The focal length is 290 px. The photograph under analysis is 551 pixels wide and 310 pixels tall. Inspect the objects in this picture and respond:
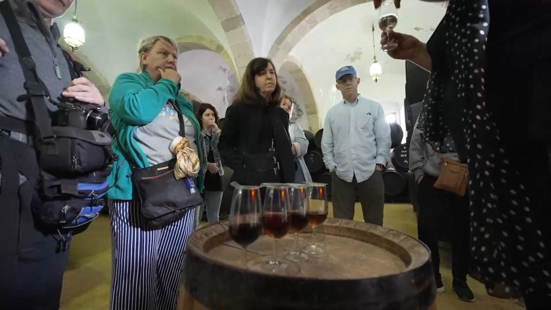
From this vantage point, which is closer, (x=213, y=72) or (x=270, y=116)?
(x=270, y=116)

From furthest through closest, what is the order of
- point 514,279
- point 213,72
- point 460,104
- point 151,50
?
1. point 213,72
2. point 151,50
3. point 460,104
4. point 514,279

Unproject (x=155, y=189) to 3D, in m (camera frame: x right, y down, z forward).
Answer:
(-0.54, 0.16, 1.34)

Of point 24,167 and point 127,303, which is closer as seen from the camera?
point 24,167

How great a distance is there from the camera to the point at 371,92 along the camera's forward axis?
1250cm

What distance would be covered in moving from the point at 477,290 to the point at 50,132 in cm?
291

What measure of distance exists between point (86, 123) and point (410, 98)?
4.17 metres

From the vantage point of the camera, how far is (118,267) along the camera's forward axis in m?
1.34

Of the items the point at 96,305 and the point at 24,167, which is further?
the point at 96,305

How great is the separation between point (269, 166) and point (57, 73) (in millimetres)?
1222

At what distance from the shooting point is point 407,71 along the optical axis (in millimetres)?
4285

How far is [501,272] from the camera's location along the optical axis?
713mm

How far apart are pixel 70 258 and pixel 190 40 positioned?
17.3ft

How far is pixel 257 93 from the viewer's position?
6.84 feet

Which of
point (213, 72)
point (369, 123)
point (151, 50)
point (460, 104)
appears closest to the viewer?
point (460, 104)

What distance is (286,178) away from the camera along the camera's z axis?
6.54 ft

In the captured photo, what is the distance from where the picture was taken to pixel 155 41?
1.57 meters

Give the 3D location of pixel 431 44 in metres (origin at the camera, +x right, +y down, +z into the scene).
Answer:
(0.54, -0.38, 1.02)

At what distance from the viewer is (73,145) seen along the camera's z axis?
968 mm

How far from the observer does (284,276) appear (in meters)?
0.61

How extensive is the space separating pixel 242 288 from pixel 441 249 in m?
3.38

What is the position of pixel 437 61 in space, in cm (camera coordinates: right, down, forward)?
(56, -32, 102)

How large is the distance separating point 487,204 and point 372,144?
6.52ft
